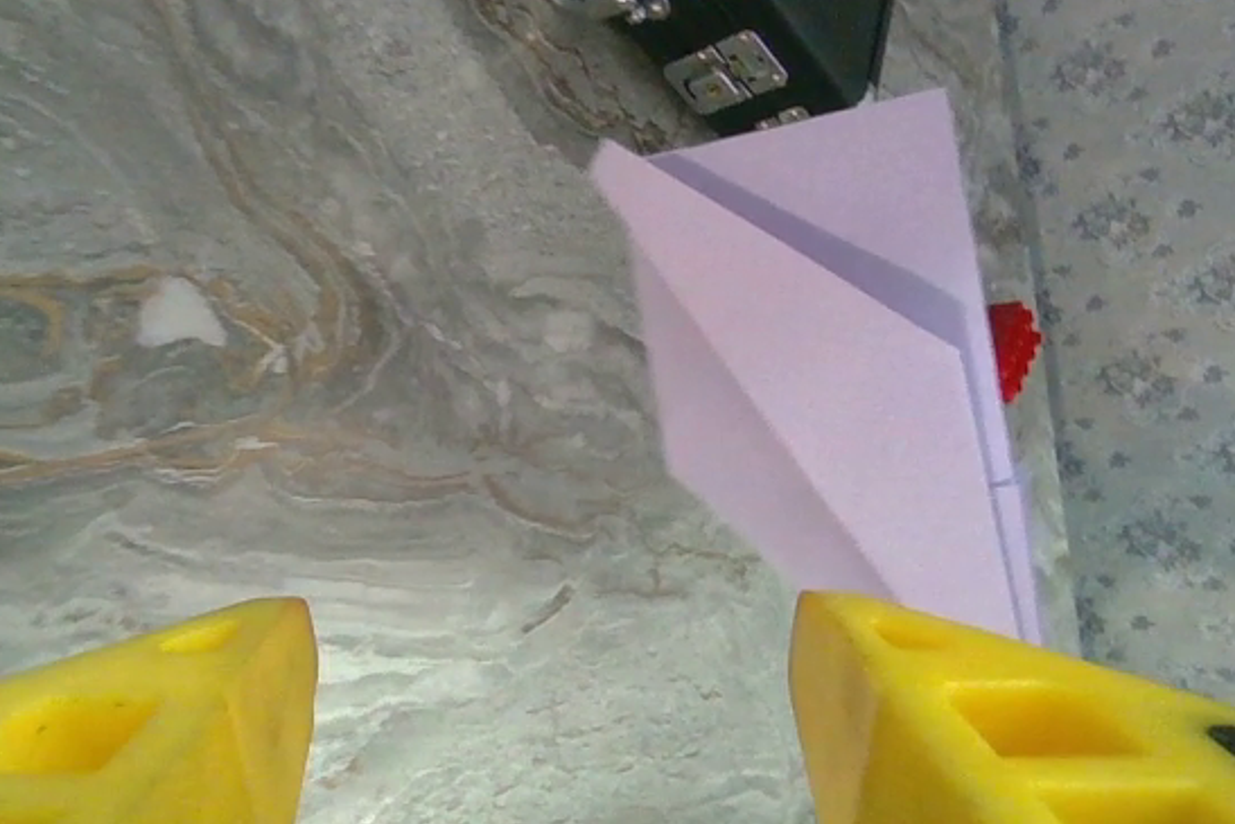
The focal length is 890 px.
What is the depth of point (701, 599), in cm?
33.7
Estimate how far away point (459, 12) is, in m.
0.29
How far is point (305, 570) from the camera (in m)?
0.23
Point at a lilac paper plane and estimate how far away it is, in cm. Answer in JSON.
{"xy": [825, 371], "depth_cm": 22.2}
